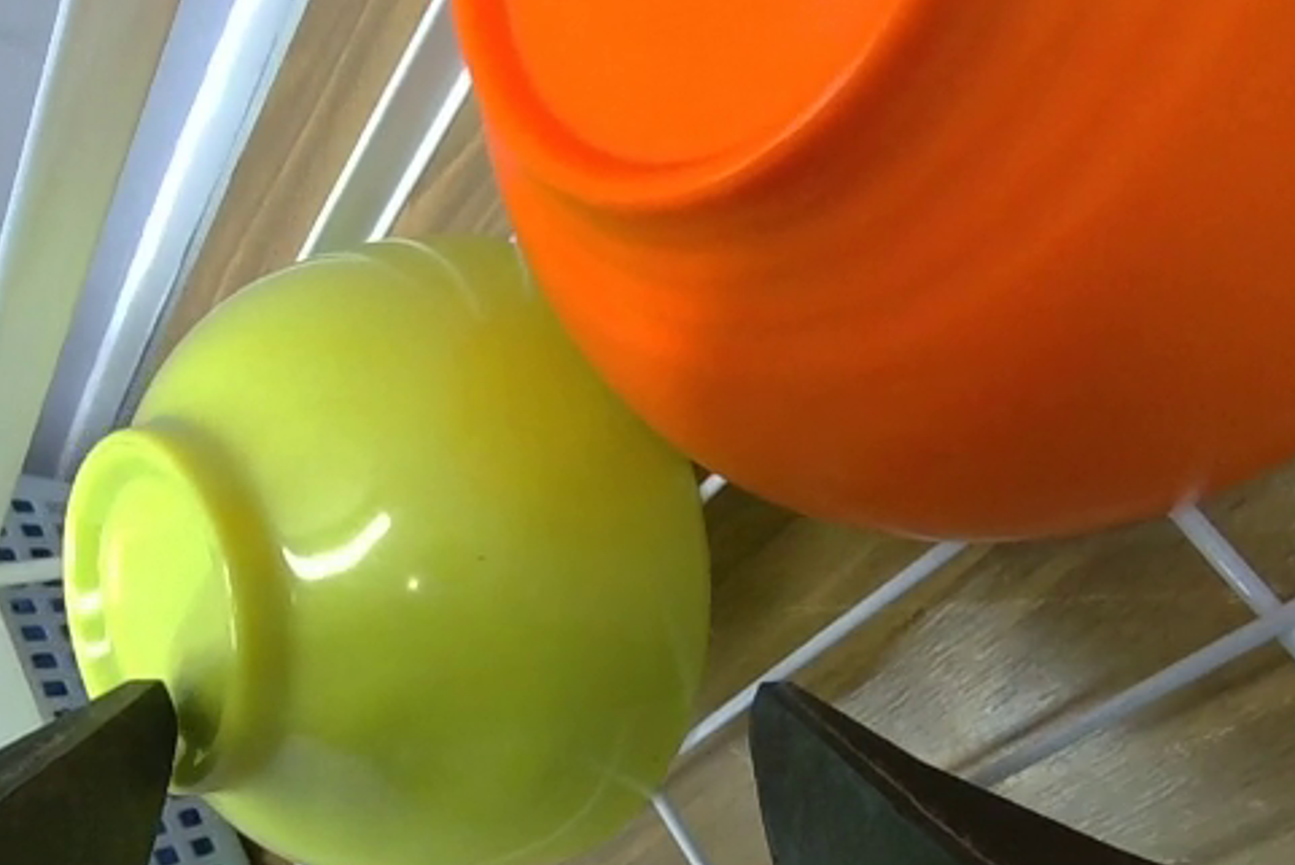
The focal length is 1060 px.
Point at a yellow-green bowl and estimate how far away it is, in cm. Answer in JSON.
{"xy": [397, 548], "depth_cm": 13.3}
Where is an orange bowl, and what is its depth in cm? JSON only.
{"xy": [946, 222], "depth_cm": 7.8}
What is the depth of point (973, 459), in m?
0.095
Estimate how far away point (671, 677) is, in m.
0.153
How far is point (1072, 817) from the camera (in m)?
0.163
